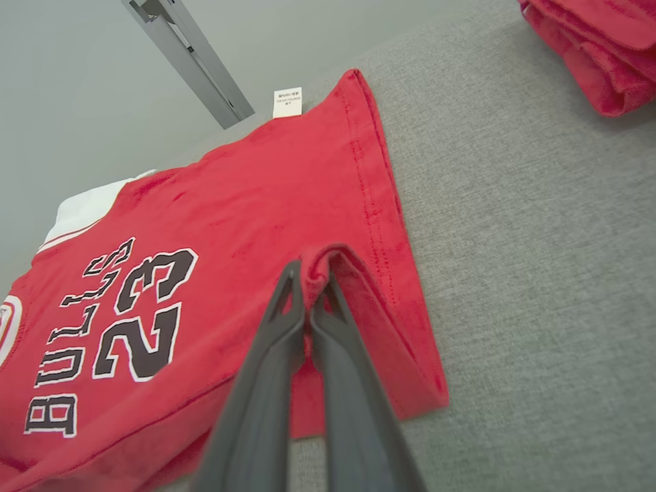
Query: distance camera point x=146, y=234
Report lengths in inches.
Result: About 11 inches from the camera.
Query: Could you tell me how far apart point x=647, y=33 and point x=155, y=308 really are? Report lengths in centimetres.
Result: It's about 28 centimetres.
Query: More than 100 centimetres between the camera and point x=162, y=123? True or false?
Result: False
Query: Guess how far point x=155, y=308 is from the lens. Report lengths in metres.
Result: Depth: 0.21 metres.
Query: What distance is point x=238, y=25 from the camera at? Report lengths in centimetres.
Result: The depth is 55 centimetres.
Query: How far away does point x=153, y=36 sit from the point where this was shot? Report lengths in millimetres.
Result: The camera is 541 millimetres from point x=153, y=36.
